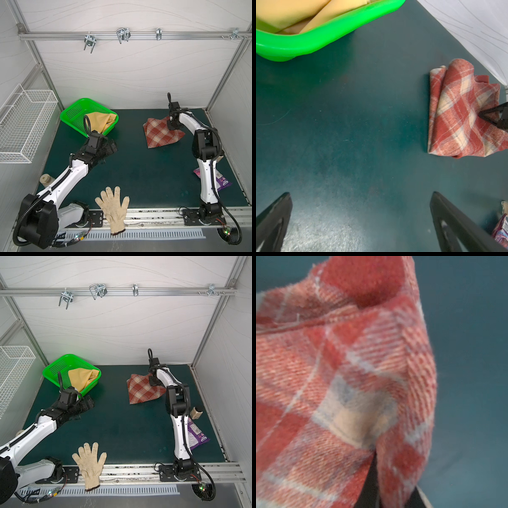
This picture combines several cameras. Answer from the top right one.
(1) The green basket at column 283, row 46 — how much sideways and how much up or down to line up? Answer in a sentence.
Solution: Relative to where the gripper currently aims, the green basket at column 283, row 46 lies 6.3 centimetres left and 8.7 centimetres up.
(2) How far forward until the jaws are level with the green basket at column 283, row 46? Answer in a sentence.
Solution: Along the tool axis, the green basket at column 283, row 46 sits beyond the tool tip by 7.0 centimetres.
